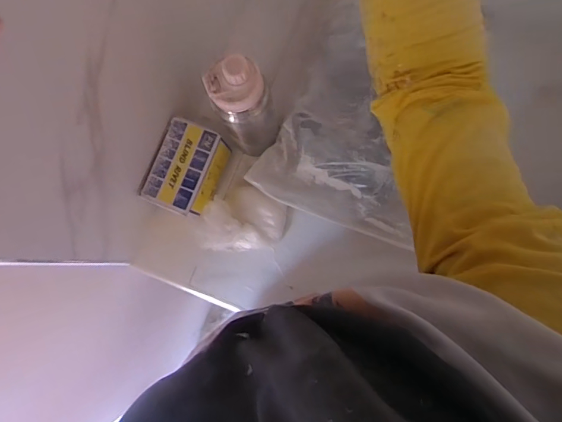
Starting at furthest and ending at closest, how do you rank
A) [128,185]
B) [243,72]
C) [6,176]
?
[128,185] > [243,72] > [6,176]

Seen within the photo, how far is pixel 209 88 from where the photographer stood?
498mm

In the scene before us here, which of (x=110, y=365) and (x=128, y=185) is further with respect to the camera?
(x=110, y=365)

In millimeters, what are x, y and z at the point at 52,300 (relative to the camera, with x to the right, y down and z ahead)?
(-444, 174, 803)

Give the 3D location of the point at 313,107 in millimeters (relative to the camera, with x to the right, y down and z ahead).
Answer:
(53, -167, 671)

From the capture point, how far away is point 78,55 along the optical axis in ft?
1.411

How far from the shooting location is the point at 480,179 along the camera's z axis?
10.76 inches

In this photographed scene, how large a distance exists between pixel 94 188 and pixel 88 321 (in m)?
0.429

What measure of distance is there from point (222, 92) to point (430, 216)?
30.8cm

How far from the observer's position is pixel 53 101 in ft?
1.398

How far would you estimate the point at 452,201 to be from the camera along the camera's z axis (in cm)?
27.5

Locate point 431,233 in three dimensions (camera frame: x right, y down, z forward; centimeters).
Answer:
(10.4, 1.6, 28.6)

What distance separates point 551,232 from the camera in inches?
9.84

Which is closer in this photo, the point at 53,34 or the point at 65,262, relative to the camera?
the point at 53,34

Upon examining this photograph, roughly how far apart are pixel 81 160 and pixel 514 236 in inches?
17.53

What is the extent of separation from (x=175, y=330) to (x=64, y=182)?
0.552 m

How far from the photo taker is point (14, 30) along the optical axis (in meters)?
0.385

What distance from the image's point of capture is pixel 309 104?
26.54 inches

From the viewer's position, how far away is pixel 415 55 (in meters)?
0.331

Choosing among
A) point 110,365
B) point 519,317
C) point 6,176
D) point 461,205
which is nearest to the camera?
point 519,317

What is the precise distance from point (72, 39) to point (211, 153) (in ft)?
0.828

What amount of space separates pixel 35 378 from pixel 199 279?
37.3 cm

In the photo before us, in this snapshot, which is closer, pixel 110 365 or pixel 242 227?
pixel 242 227
